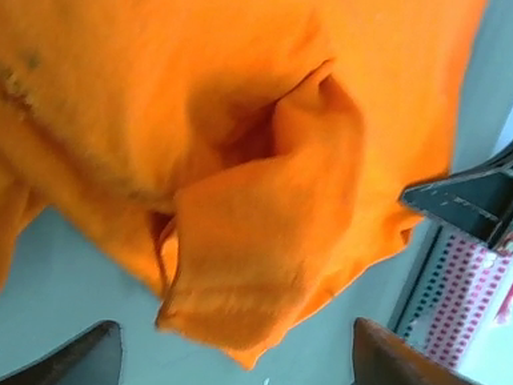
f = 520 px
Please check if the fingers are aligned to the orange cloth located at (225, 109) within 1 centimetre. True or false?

False.

